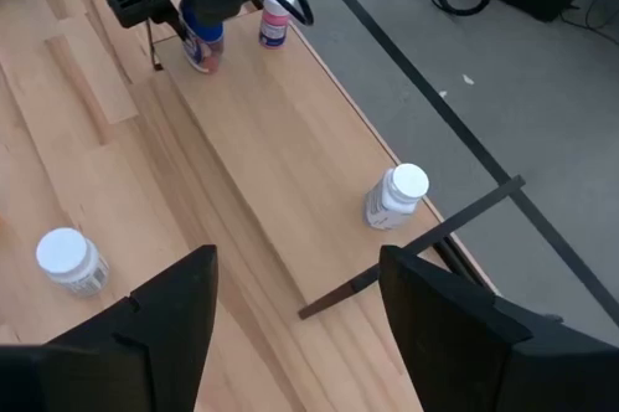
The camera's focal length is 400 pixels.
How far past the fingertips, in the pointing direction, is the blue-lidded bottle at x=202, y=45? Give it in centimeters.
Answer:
41.8 cm along the approach axis.
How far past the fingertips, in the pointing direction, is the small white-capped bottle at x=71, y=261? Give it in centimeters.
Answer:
22.2 cm along the approach axis.
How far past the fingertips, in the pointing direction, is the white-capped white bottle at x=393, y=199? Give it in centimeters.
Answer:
29.2 cm along the approach axis.
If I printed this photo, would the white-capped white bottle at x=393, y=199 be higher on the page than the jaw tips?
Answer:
Yes.
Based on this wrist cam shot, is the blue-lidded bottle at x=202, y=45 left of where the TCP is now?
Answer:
yes
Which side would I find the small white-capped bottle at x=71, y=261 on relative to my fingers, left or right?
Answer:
Left.
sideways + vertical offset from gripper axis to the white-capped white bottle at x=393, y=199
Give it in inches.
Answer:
The gripper should go 4.8 in right and 3.9 in down.
